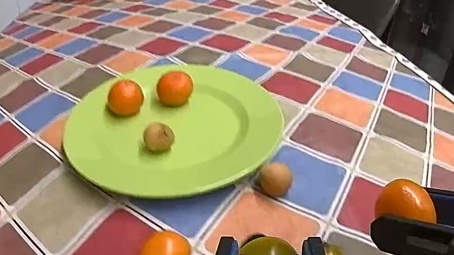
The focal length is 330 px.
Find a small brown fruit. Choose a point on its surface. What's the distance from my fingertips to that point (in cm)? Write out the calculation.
Where the fingertips would meet: at (269, 249), depth ≈ 13.1 cm
Small brown fruit: at (274, 175), depth ≈ 25.0 cm
Forward = object depth - fingertip depth = 25.0 - 13.1 = 11.9 cm
Right of the fingertips ≈ 0.4 cm
Down from the fingertips ≈ -2.6 cm
Distance = √(forward² + right² + down²) = √(11.9² + 0.4² + (-2.6)²) = 12.2 cm
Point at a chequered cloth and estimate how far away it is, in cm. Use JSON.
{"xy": [17, 252], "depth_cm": 18.3}
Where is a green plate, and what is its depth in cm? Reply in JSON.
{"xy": [227, 130], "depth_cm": 31.3}
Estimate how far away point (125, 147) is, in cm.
27.6
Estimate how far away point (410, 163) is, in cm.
31.9
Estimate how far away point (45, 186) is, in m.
0.234
